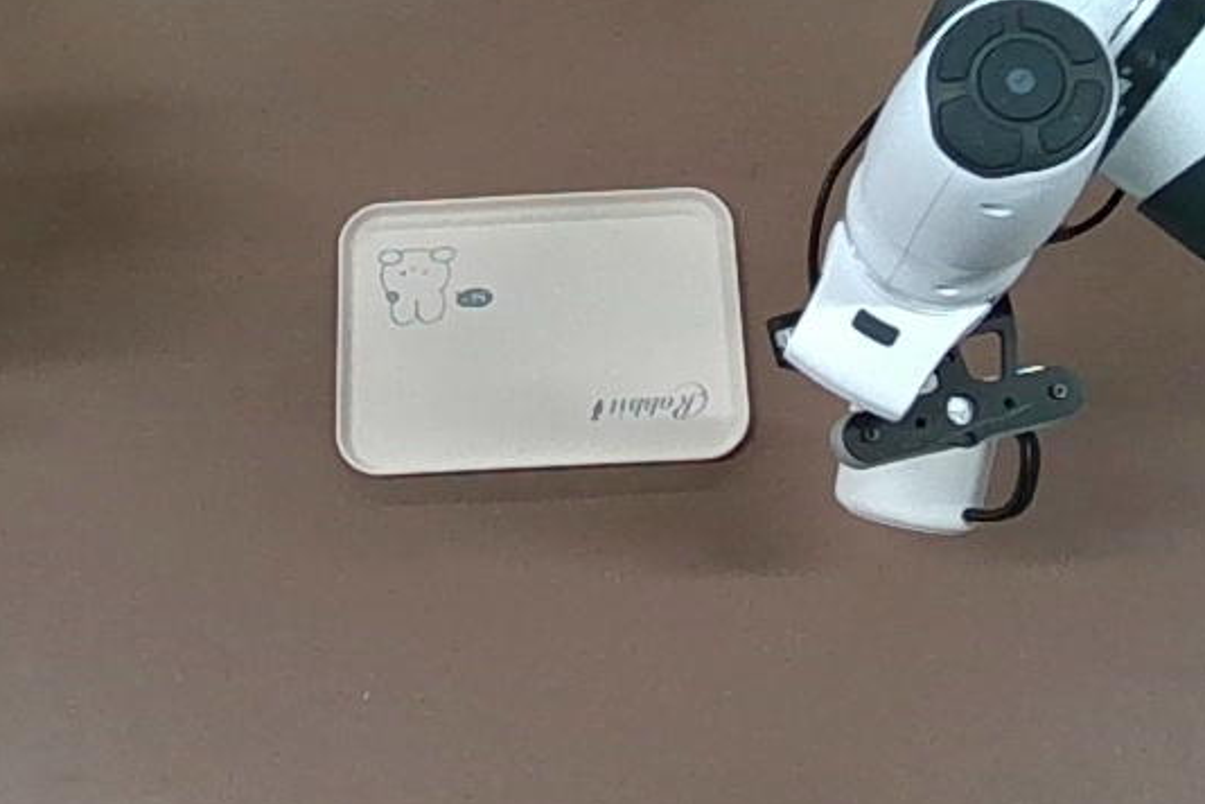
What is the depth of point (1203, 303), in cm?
113.1
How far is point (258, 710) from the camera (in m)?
1.047
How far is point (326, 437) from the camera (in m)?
1.109
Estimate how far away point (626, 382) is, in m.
1.118
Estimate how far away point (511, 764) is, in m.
1.025
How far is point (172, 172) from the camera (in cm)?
119.5
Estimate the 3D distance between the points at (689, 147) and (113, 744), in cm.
62.0
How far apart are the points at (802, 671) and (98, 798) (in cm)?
49.5
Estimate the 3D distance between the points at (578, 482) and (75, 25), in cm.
57.8
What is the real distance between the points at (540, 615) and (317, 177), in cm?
39.3
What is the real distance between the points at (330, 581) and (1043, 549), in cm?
51.4
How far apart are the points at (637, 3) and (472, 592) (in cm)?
50.6
